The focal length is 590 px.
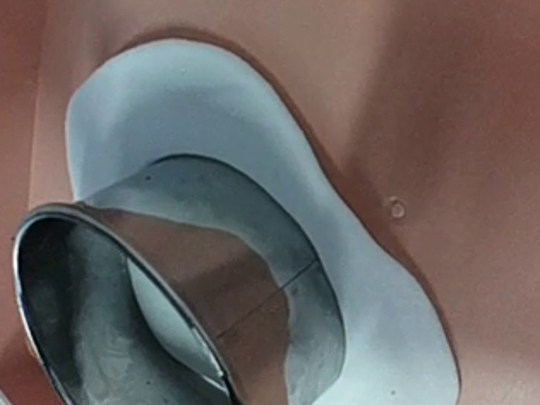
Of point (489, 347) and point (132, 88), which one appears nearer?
point (489, 347)

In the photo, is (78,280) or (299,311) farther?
(78,280)

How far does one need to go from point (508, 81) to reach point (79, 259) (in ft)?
0.33

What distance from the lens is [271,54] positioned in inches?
4.34

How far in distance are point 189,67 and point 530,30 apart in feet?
0.22

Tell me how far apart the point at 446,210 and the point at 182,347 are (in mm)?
83

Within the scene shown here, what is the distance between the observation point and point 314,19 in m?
0.10

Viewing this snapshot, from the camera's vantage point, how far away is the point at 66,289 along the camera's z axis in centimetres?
13.6

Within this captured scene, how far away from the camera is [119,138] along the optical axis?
136 millimetres

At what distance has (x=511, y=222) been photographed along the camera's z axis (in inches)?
3.71

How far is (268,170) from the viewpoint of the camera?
0.375ft

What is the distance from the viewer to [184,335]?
0.493 feet

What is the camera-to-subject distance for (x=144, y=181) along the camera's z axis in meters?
0.12

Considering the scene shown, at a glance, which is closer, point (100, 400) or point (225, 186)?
point (225, 186)

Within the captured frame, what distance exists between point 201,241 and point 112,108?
49 millimetres

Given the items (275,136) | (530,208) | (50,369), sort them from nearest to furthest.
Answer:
1. (530,208)
2. (275,136)
3. (50,369)

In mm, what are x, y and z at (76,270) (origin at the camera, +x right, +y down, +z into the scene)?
(-46, 17, 136)

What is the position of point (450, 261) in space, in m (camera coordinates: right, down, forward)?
(0.032, 0.011, 0.104)

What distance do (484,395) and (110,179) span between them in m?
0.10

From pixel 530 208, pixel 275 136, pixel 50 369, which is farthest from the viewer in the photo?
pixel 50 369

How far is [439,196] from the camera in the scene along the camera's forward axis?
3.95 inches

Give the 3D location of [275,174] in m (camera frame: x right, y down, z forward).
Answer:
(0.001, -0.005, 0.114)

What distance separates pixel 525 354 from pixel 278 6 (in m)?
0.08
